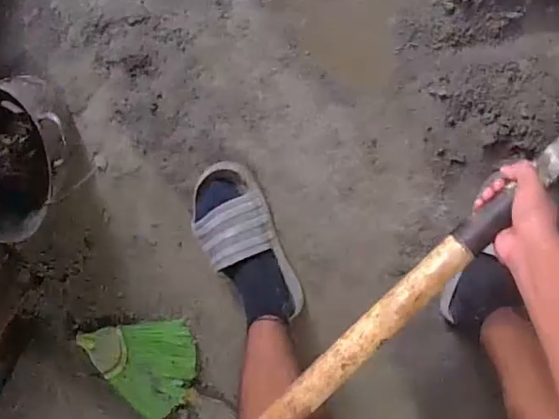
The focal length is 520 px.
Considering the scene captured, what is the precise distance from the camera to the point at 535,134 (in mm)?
669

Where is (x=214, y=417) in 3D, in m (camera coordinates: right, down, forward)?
(-0.158, 0.406, 0.995)

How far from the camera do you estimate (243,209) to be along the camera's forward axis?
764 mm

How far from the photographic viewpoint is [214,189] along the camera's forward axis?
0.769 meters

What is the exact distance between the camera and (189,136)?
758mm

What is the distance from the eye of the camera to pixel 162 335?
91.6 cm

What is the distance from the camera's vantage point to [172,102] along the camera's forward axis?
28.73 inches

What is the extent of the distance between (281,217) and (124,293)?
32.4cm

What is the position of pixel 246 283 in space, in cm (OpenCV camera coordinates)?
(-5.4, 11.0, 79.1)

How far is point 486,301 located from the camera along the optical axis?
82.0 cm

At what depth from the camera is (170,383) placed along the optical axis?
97.8 cm

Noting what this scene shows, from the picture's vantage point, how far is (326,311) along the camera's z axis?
0.861 meters

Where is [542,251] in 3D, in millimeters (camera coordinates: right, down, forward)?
(242, 38, 430)
